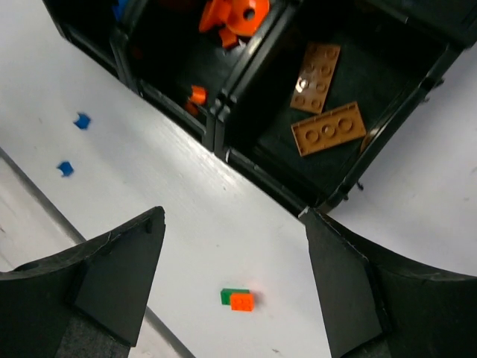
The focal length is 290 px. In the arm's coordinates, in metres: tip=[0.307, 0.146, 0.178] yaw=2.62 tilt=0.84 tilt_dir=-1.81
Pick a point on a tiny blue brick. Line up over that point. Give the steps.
Tiny blue brick: pixel (65, 167)
Going straight down, the gripper lands at: (282, 186)
Error right in the picture: about -0.310 m
Error up in the picture: about 0.013 m
Picture right, in the arm's axes = (cos(yaw), sin(yaw)) = (cos(2.62), sin(2.62)) = (-0.867, 0.498)
Picture up, in the arm's axes = (-sin(yaw), cos(yaw)) = (-0.498, -0.867)
Move = error right * picture right + error up * picture up = -0.310 * (-0.867, 0.498) + 0.013 * (-0.498, -0.867) = (0.262, -0.166) m
New position = tip + move = (0.307, 0.146) + (0.262, -0.166) = (0.569, -0.020) m
Length of the move = sqrt(0.262^2 + (-0.166)^2) = 0.310 m
Already lined up (within 0.02 m)? 0.310 >= 0.02, so no
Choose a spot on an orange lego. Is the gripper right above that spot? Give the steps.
Orange lego: pixel (332, 128)
Going straight down, the gripper lands at: (282, 186)
Error right in the picture: about 0.042 m
Error up in the picture: about 0.054 m
Picture right, in the arm's axes = (cos(yaw), sin(yaw)) = (cos(2.62), sin(2.62)) = (-0.867, 0.498)
Picture up, in the arm's axes = (-sin(yaw), cos(yaw)) = (-0.498, -0.867)
Move = error right * picture right + error up * picture up = 0.042 * (-0.867, 0.498) + 0.054 * (-0.498, -0.867) = (-0.063, -0.026) m
New position = tip + move = (0.307, 0.146) + (-0.063, -0.026) = (0.244, 0.120) m
Length of the move = sqrt((-0.063)^2 + (-0.026)^2) = 0.068 m
Lined up (within 0.02 m)? 0.068 >= 0.02, so no
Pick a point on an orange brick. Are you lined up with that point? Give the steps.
Orange brick: pixel (241, 301)
Going straight down, the gripper lands at: (282, 186)
Error right in the picture: about -0.049 m
Error up in the picture: about -0.131 m
Picture right, in the arm's axes = (cos(yaw), sin(yaw)) = (cos(2.62), sin(2.62)) = (-0.867, 0.498)
Picture up, in the arm's axes = (-sin(yaw), cos(yaw)) = (-0.498, -0.867)
Move = error right * picture right + error up * picture up = -0.049 * (-0.867, 0.498) + (-0.131) * (-0.498, -0.867) = (0.108, 0.089) m
New position = tip + move = (0.307, 0.146) + (0.108, 0.089) = (0.415, 0.235) m
Length of the move = sqrt(0.108^2 + 0.089^2) = 0.140 m
Lined up (within 0.02 m)? 0.140 >= 0.02, so no
